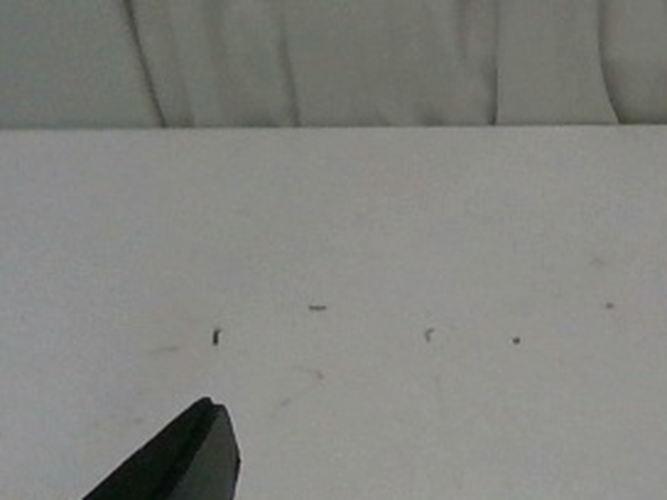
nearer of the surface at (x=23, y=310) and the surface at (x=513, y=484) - The surface at (x=513, y=484)
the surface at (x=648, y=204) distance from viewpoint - 610 mm
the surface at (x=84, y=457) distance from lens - 479 mm
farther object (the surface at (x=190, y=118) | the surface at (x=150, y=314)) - The surface at (x=190, y=118)
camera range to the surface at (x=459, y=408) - 473 mm
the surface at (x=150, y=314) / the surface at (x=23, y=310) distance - 73 mm
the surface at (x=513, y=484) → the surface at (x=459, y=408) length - 53 mm
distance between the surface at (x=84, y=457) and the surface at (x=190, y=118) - 298 mm
